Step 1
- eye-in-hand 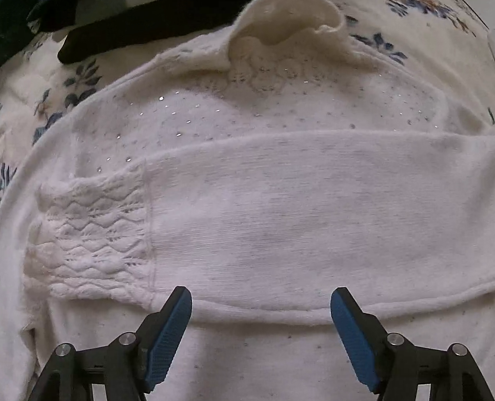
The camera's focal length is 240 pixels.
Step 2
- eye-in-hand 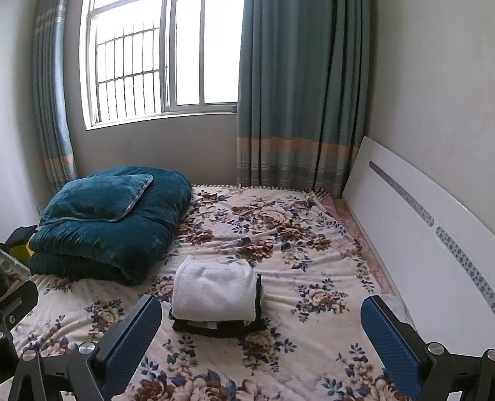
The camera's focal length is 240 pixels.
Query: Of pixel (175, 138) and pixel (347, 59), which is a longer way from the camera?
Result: pixel (175, 138)
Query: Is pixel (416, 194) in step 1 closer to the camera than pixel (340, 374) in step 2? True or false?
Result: true
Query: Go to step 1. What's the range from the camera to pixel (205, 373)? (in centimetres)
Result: 11.8 centimetres
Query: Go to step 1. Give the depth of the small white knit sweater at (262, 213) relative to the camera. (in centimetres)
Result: 13.4 centimetres
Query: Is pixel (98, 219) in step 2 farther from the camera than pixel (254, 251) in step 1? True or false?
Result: true
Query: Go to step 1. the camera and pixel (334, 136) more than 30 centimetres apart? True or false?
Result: false
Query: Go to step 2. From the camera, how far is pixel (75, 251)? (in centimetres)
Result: 88.9 centimetres
